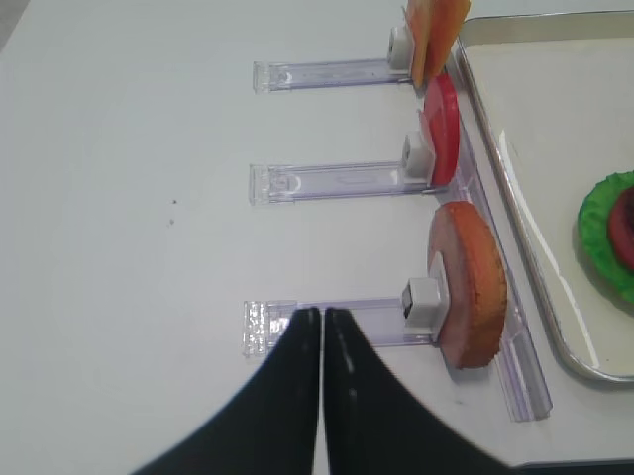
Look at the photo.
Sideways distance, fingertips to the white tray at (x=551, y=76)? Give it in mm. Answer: Right by 226 mm.
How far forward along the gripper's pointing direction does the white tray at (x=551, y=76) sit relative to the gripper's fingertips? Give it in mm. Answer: Around 379 mm.
